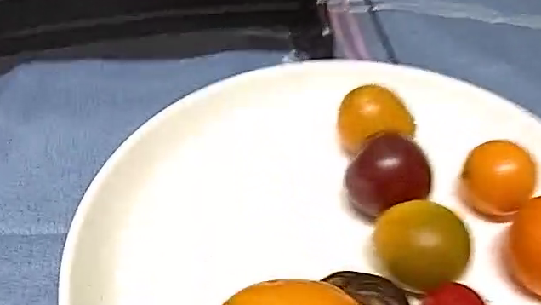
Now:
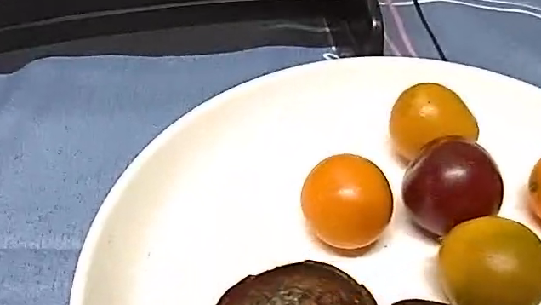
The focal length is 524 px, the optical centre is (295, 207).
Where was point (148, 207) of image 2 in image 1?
[125, 195]
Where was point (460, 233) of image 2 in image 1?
[391, 214]
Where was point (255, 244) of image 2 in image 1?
[221, 226]
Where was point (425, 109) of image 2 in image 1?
[367, 107]
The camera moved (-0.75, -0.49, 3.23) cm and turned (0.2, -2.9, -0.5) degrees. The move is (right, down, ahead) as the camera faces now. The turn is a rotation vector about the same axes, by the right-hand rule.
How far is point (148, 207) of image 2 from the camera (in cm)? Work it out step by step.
Same point in image 1: (125, 195)
Lens distortion: too large to triangulate
Estimated depth ≈ 19.2 cm
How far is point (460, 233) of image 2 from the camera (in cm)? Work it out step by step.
Same point in image 1: (391, 214)
Lens distortion: too large to triangulate
Estimated depth ≈ 17.3 cm
